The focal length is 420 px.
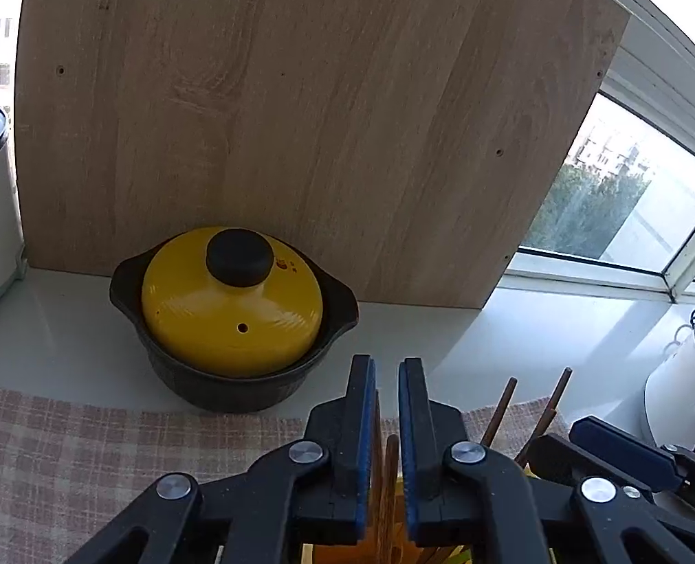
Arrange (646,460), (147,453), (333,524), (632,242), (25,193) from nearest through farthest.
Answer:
(333,524), (646,460), (147,453), (25,193), (632,242)

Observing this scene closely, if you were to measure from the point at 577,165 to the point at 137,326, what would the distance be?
0.591 m

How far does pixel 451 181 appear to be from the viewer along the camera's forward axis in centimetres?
40.3

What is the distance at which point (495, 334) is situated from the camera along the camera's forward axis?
1.670ft

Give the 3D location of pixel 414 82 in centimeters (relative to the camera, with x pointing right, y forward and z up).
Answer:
(5.5, 33.0, 17.0)

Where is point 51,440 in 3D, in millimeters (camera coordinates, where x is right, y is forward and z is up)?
(-230, 251, -123)

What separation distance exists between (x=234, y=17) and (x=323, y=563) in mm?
398

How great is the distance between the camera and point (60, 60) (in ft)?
0.819

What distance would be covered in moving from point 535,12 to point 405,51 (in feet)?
0.434

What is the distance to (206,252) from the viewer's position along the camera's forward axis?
29.4 centimetres

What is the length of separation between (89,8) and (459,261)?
45.3 centimetres

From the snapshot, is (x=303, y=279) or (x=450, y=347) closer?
(x=303, y=279)

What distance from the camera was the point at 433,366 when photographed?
440 millimetres

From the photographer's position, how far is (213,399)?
297 millimetres

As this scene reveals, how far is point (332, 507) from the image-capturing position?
0.235ft

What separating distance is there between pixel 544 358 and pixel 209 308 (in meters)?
0.414

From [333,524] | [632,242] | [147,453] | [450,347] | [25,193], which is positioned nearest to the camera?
[333,524]

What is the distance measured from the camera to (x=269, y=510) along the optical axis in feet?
0.214

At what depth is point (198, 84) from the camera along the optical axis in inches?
11.66

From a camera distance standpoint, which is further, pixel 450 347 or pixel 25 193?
pixel 450 347

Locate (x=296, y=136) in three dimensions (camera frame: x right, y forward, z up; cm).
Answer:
(-4.5, 34.3, 12.3)

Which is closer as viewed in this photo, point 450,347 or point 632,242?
point 450,347

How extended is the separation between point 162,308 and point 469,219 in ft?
1.043
